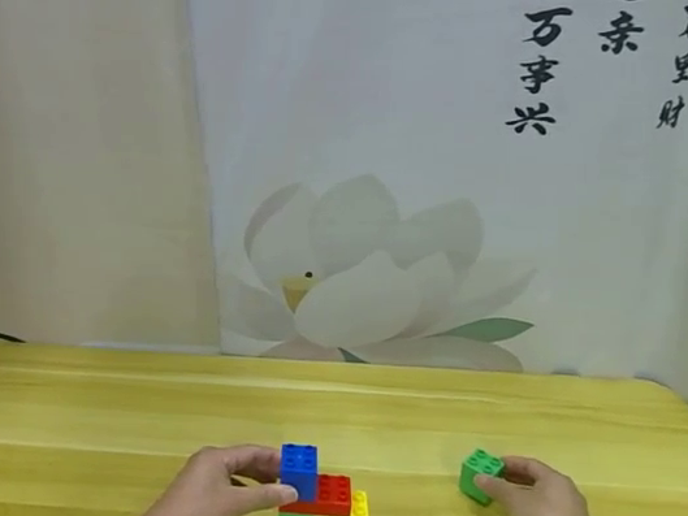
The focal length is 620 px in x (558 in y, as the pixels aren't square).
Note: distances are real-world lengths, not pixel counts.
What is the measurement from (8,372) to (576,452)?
688 millimetres

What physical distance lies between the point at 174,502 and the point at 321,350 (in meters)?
0.394

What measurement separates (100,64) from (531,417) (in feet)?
2.208

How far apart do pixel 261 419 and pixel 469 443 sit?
24.1 cm

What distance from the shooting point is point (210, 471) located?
53.6 centimetres

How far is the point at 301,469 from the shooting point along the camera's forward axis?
55.1 cm

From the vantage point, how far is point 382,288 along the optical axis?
81.3cm

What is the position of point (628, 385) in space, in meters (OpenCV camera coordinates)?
(0.363, 0.180, 0.898)

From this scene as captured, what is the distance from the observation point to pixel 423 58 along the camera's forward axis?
0.658 meters

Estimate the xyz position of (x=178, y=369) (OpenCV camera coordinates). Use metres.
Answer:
(-0.221, 0.164, 0.828)

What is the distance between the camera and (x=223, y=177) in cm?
71.2

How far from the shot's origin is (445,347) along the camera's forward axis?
0.883m

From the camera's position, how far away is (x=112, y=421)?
73.7 centimetres

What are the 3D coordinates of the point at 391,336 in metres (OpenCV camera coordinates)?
(0.060, 0.113, 0.860)

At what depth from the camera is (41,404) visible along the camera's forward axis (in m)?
0.740

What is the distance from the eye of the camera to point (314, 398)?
81.4 cm
